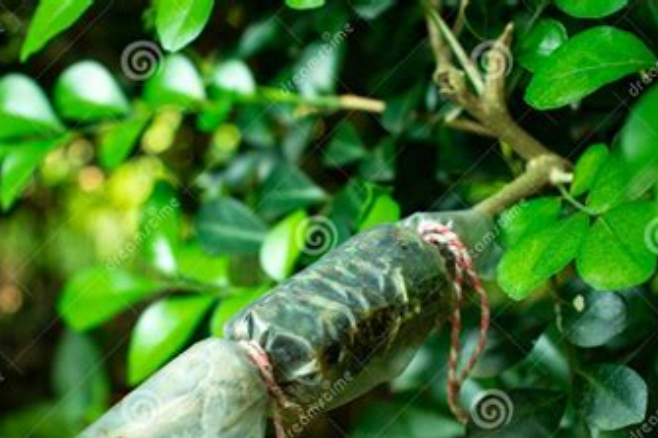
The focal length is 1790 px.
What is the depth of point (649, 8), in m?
0.67
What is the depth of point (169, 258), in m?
0.80
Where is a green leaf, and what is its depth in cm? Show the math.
Location: (586, 65)
Endpoints: (525, 97), (641, 42)
Size in pixels = sqrt((641 - 525)**2 + (97 - 42)**2) = 128 px
Real size ~ 4.5 cm
Depth = focal length * real size / size in pixels = 1790 * 4.5 / 128 = 62.9 cm
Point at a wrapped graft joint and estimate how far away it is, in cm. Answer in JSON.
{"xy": [232, 387], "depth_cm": 61.2}
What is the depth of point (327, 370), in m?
0.62
